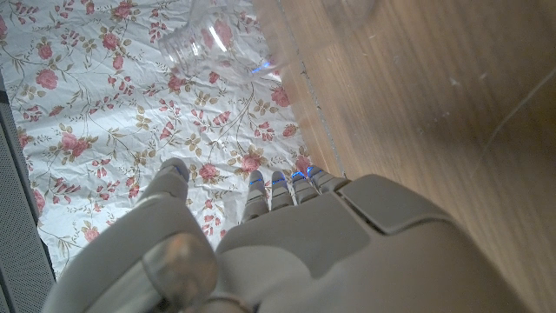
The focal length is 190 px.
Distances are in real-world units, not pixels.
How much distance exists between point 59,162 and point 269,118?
0.648m

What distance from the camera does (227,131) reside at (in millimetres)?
574

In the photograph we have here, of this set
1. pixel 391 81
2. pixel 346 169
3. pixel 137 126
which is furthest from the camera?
pixel 137 126

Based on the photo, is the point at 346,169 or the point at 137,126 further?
the point at 137,126

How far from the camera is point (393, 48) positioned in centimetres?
12.3

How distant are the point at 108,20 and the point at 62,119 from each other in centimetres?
31.8

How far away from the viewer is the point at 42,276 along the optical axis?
0.618m

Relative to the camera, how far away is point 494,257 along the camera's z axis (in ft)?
0.354

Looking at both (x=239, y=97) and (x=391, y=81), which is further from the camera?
(x=239, y=97)

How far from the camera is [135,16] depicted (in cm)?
60.7

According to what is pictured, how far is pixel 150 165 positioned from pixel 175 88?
0.740 feet

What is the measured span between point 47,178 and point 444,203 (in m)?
0.911

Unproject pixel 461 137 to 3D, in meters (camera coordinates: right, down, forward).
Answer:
(0.098, -0.011, 0.101)

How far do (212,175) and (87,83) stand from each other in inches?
19.25

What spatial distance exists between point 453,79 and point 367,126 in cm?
9.6

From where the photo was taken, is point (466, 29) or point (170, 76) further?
point (170, 76)

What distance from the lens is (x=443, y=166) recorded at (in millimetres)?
119

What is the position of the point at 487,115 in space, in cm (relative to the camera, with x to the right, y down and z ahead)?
(9.4, -1.9, 8.6)

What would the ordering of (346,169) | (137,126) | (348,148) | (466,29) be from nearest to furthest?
(466,29) → (348,148) → (346,169) → (137,126)

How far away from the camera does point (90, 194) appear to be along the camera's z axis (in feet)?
1.849

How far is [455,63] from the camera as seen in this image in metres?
0.091

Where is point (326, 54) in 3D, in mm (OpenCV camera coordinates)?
(59, -111, 220)

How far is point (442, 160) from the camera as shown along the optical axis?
118 mm
